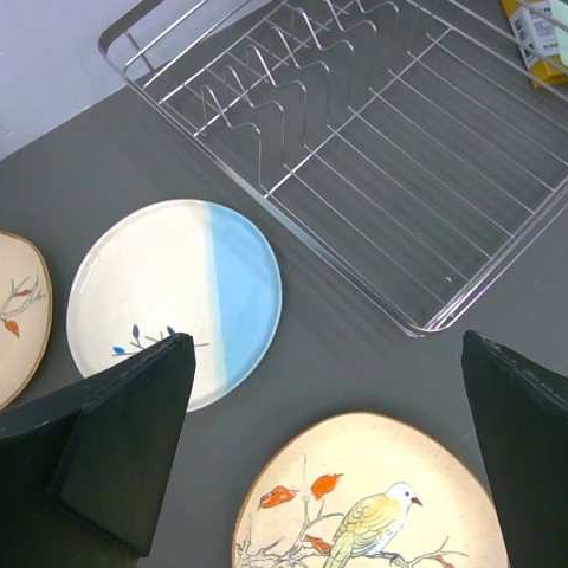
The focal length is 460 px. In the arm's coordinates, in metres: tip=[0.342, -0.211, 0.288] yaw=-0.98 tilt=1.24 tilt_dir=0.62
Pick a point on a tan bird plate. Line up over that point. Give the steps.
Tan bird plate: pixel (362, 491)
Where the gripper would land: (358, 416)
Gap right in the picture ≈ 0.001 m
Gap up in the picture ≈ -0.057 m
Picture right, in the arm's axes = (cos(yaw), sin(yaw)) = (cos(-0.98), sin(-0.98)) = (0.557, -0.830)
Picture up, in the arm's axes = (-sin(yaw), cos(yaw)) = (0.830, 0.557)
Move = gap right * picture right + gap up * picture up = 0.001 * (0.557, -0.830) + (-0.057) * (0.830, 0.557) = (-0.047, -0.033) m
New position = tip + move = (0.342, -0.211) + (-0.047, -0.033) = (0.295, -0.244) m
Length of the move = sqrt((-0.047)^2 + (-0.033)^2) = 0.057 m
Lined up to begin with (within 0.02 m)? 0.057 >= 0.02, so no
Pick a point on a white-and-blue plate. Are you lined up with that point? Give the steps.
White-and-blue plate: pixel (184, 265)
Where the gripper would land: (358, 416)
Gap right in the picture ≈ -0.165 m
Gap up in the picture ≈ 0.143 m
Picture right, in the arm's axes = (cos(yaw), sin(yaw)) = (cos(-0.98), sin(-0.98)) = (0.557, -0.830)
Picture up, in the arm's axes = (-sin(yaw), cos(yaw)) = (0.830, 0.557)
Move = gap right * picture right + gap up * picture up = -0.165 * (0.557, -0.830) + 0.143 * (0.830, 0.557) = (0.027, 0.217) m
New position = tip + move = (0.342, -0.211) + (0.027, 0.217) = (0.369, 0.006) m
Length of the move = sqrt(0.027^2 + 0.217^2) = 0.219 m
Lined up (within 0.02 m)? 0.219 >= 0.02, so no
